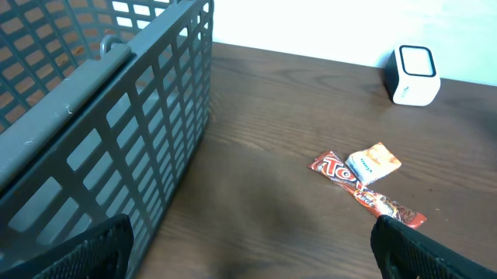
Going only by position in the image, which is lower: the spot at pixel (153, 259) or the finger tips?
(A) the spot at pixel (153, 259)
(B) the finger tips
A
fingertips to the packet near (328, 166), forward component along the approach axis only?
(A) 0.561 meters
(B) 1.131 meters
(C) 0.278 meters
C
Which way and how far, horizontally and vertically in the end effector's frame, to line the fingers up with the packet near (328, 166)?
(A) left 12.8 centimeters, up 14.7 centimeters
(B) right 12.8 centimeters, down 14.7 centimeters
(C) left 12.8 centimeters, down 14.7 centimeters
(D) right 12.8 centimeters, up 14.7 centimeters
B
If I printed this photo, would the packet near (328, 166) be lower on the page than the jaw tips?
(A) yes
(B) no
B
